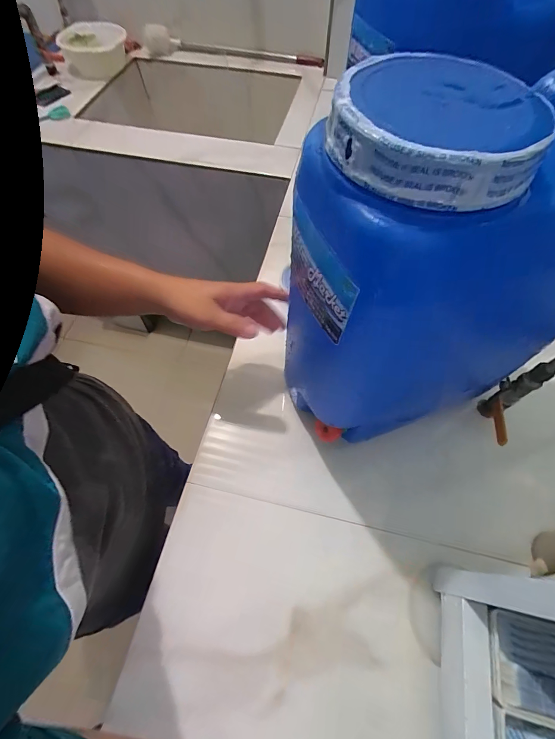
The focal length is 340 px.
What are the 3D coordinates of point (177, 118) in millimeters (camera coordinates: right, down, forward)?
(-378, -954, 1279)

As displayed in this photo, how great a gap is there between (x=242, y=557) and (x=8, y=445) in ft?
1.050

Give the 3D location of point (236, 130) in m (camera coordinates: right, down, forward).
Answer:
(-0.148, -0.871, 1.226)

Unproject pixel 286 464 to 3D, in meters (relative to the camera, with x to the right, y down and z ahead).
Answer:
(0.013, 0.142, 0.502)

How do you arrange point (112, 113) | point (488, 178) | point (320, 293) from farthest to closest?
point (112, 113) > point (320, 293) > point (488, 178)

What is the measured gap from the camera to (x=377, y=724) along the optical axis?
36.2 cm

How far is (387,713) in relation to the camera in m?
0.366

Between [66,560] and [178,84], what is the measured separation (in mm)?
1501

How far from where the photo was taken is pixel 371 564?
1.433 ft

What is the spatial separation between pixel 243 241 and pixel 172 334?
770 mm

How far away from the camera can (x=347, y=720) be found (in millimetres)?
368

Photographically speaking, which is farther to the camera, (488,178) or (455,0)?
(455,0)

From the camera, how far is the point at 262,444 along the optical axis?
518mm

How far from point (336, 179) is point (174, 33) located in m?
1.427

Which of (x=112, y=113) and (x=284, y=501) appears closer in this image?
(x=284, y=501)

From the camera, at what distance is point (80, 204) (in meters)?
1.112

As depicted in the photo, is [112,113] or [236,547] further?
[112,113]

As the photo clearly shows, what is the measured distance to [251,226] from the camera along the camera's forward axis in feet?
3.217

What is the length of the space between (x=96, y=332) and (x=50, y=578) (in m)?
1.536

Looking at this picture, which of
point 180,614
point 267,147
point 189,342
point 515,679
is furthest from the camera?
point 189,342

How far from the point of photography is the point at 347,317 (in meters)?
0.241

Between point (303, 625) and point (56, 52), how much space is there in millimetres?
1530

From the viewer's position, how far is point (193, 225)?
1.062m
